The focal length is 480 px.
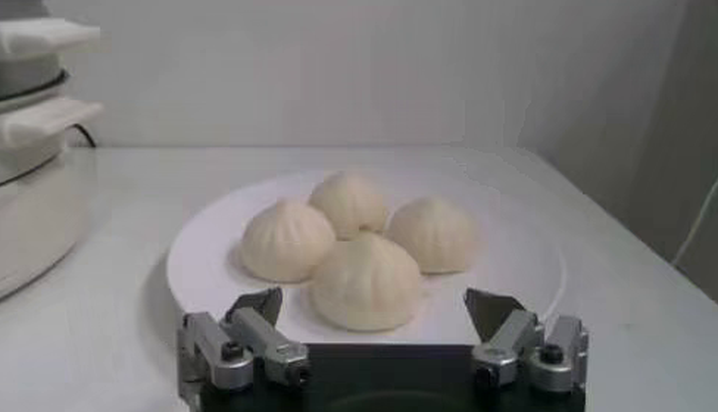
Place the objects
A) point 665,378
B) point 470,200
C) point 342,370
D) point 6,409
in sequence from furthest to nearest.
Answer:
point 470,200 → point 665,378 → point 6,409 → point 342,370

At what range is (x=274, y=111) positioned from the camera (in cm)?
70.6

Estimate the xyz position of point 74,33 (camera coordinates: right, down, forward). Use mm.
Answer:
(-211, -128, 346)

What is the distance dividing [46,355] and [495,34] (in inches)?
25.19

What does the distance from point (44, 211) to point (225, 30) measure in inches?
14.73

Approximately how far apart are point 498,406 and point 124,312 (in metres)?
0.310

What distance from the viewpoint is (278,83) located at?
0.688 m

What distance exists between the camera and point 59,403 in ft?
0.930

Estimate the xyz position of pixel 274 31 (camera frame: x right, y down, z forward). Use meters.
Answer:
(-0.118, -0.242, 0.656)

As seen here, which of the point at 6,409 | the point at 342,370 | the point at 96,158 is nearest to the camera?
the point at 342,370

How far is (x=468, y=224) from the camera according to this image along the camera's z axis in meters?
0.397

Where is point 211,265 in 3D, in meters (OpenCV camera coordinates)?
(-0.121, 0.049, 0.395)

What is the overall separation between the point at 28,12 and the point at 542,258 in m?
0.435

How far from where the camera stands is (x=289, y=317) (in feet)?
1.146

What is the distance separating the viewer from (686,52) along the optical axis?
70.8 cm

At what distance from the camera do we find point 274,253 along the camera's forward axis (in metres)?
0.372

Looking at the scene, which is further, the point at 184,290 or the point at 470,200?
the point at 470,200

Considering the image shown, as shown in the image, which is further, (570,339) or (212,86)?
(212,86)

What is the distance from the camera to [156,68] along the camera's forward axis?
66.7cm

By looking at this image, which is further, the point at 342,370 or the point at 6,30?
the point at 6,30

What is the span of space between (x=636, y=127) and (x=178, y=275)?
0.717m

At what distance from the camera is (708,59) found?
2.347ft

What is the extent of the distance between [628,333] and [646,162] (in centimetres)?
53.7
